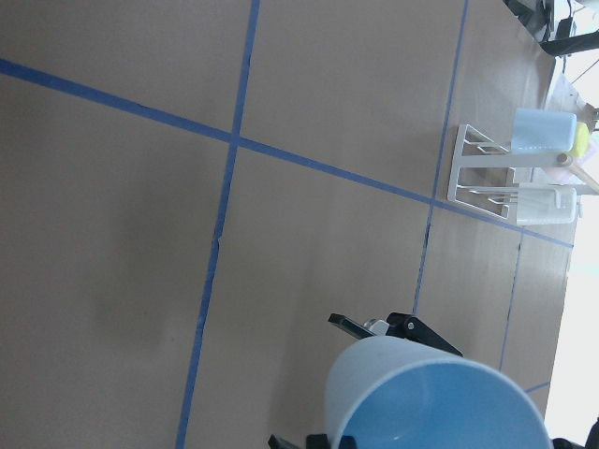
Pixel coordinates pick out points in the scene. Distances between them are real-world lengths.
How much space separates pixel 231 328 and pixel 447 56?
540mm

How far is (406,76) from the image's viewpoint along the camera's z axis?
625 mm

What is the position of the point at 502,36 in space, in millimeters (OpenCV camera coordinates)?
(378, -358, 813)

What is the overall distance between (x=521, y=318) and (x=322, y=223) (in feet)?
2.436

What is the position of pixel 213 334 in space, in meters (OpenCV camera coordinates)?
(-0.089, 0.111, 0.448)

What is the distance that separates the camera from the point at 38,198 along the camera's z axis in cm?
32.9

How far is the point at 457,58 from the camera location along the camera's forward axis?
0.713 meters

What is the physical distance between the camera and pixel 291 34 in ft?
1.561

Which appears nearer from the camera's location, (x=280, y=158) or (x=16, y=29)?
(x=16, y=29)

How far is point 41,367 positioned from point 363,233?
400mm

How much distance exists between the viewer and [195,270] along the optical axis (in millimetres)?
426

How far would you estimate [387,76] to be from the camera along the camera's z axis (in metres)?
0.595

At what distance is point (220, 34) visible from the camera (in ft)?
1.368

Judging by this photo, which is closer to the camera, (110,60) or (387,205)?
(110,60)

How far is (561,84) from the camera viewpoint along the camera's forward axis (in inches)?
41.42

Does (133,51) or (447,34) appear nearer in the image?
(133,51)

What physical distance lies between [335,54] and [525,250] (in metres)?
0.732

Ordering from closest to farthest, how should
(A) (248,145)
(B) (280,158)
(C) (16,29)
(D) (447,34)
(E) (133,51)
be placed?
(C) (16,29) → (E) (133,51) → (A) (248,145) → (B) (280,158) → (D) (447,34)

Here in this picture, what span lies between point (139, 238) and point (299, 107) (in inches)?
9.06

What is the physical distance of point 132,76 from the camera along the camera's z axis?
0.366 metres

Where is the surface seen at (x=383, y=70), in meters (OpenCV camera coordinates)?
(0.112, -0.212, 0.588)

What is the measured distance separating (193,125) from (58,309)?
0.640ft

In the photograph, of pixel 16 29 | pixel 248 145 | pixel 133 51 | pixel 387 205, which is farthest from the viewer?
pixel 387 205
